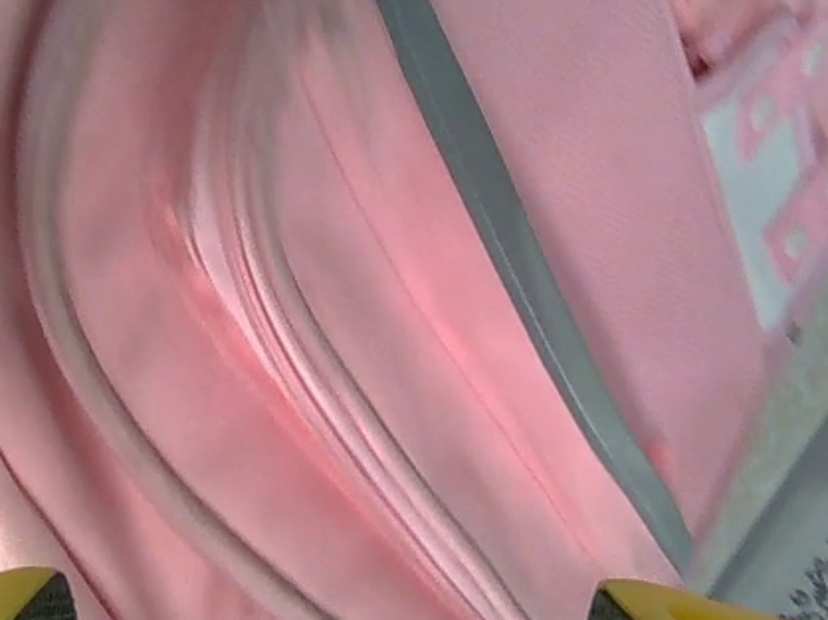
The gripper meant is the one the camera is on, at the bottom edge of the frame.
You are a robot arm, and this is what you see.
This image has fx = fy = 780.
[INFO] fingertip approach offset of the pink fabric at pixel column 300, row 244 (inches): 3
